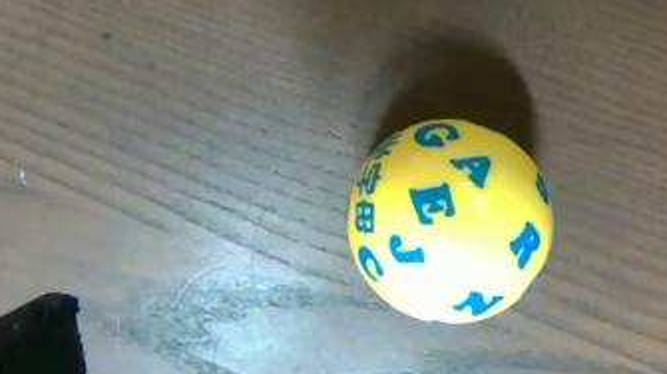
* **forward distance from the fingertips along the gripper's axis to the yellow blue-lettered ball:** 83 millimetres
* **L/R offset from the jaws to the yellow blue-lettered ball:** right 20 millimetres
